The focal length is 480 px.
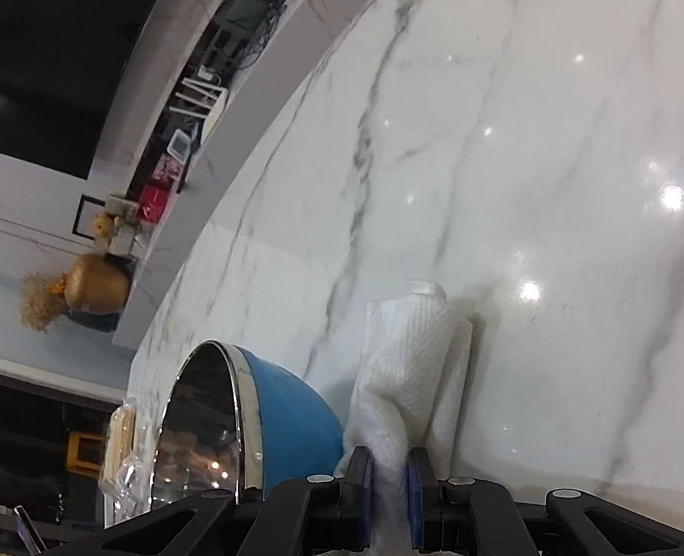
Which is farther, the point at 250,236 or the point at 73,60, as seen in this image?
the point at 73,60

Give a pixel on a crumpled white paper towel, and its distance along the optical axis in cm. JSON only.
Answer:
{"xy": [410, 355], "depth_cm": 13.6}

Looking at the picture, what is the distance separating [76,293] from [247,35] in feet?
4.994

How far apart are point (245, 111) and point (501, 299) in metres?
1.470

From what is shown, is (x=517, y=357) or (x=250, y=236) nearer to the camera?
(x=517, y=357)

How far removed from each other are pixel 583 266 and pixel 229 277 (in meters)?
0.363

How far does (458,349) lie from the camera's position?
147mm

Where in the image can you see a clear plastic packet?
[124,459]

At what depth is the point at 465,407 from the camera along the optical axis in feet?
0.512

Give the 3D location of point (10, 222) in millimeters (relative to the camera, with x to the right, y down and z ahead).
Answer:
(-1702, -343, 2047)

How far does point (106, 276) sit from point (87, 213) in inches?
14.02

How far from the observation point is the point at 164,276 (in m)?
2.101

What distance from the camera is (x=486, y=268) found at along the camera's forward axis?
0.568 feet

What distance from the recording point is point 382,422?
0.128 meters

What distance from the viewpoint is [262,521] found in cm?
7.4

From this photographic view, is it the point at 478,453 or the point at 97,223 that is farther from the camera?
the point at 97,223

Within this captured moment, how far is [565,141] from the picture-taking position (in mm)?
158

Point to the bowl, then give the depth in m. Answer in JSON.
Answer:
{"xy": [262, 414], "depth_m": 0.139}

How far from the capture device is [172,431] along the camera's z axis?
216 millimetres

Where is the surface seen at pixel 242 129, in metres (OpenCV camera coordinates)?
(-0.334, -0.495, 1.532)
